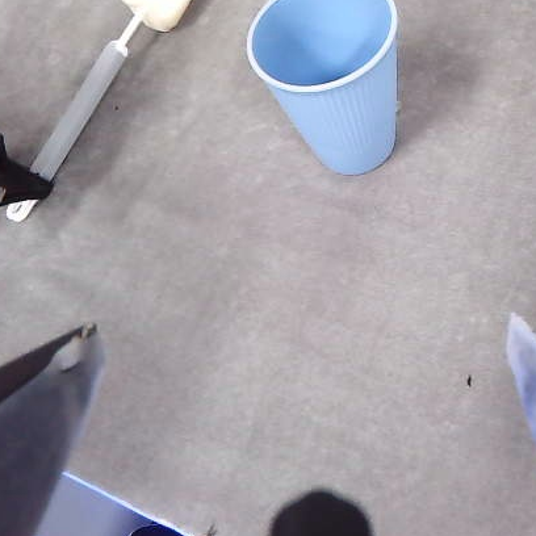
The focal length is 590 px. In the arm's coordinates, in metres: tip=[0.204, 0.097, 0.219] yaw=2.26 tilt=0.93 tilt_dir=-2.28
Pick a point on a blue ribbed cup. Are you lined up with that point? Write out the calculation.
Blue ribbed cup: pixel (322, 46)
Spot straight below the gripper: (394, 477)
Error right in the picture ≈ -0.022 m
Error up in the picture ≈ 0.237 m
Picture right, in the arm's axes = (cos(yaw), sin(yaw)) = (cos(2.26), sin(2.26)) = (-0.636, 0.772)
Picture up, in the arm's axes = (-sin(yaw), cos(yaw)) = (-0.772, -0.636)
Move = error right × picture right + error up × picture up = -0.022 × (-0.636, 0.772) + 0.237 × (-0.772, -0.636) = (-0.169, -0.168) m
New position = tip + move = (0.204, 0.097) + (-0.169, -0.168) = (0.035, -0.071) m
Length of the move = √((-0.169)² + (-0.168)²) = 0.238 m
Lined up (within 0.02 m)? 0.238 ≥ 0.02, so no
